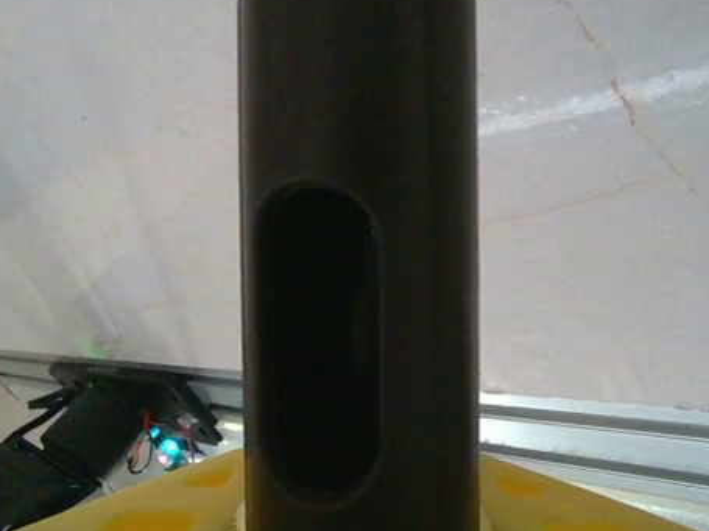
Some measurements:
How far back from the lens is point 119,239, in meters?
0.329 meters.

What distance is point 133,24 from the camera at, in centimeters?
21.6 centimeters.

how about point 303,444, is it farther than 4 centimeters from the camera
yes

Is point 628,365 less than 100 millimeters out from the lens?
no

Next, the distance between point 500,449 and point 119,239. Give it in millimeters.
approx 223 millimeters

